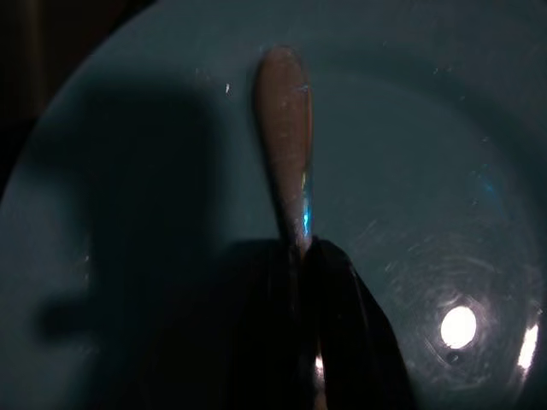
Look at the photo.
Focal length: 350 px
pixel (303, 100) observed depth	0.11 m.
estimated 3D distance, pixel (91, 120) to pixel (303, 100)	0.07 m.
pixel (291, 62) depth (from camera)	0.10 m.
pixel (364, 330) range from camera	0.07 m.
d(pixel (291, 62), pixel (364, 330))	0.08 m.
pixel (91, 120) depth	0.11 m.
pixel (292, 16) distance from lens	0.11 m.
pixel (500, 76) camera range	0.11 m.
